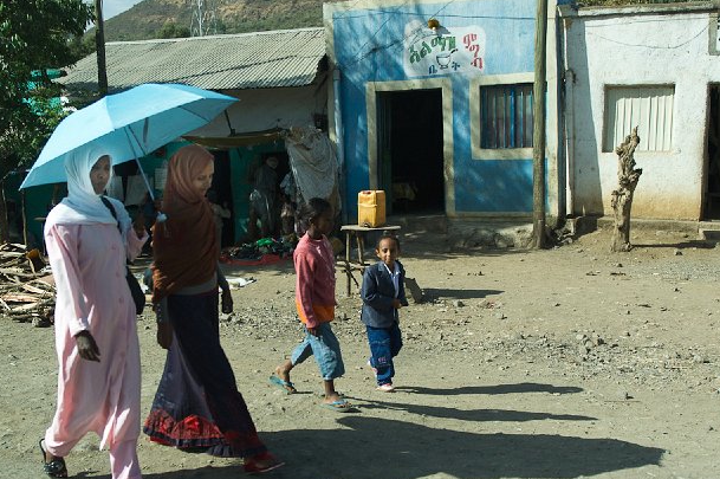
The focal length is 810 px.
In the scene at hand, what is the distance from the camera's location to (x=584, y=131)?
13.5 meters

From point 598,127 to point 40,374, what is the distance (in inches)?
388

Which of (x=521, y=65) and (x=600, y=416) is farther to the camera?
(x=521, y=65)

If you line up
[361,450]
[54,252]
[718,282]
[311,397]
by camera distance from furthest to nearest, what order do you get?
1. [718,282]
2. [311,397]
3. [361,450]
4. [54,252]

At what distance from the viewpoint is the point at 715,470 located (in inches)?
171

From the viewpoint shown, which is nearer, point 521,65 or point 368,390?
point 368,390

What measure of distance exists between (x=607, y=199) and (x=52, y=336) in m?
9.01

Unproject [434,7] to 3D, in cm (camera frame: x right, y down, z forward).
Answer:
(130, -406, 1418)

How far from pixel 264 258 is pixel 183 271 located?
30.3 ft

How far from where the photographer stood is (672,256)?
477 inches

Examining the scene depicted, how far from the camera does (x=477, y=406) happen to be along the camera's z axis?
18.6 ft

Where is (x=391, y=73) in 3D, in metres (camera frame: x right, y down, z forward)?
(0.58, -3.00, 14.69)

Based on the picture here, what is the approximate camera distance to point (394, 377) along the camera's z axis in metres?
6.49

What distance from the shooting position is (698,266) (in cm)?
1135

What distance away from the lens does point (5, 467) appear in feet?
14.7

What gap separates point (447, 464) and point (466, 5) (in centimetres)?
1095

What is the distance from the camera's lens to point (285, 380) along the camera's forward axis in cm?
585

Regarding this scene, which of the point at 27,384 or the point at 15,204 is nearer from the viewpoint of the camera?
the point at 27,384

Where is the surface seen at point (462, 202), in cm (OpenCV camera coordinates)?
(183, -65, 1452)

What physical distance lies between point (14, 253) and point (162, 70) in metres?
7.08

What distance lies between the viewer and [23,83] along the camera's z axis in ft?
41.7

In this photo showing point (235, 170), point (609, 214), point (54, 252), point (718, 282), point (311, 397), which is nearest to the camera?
point (54, 252)

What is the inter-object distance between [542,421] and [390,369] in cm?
121
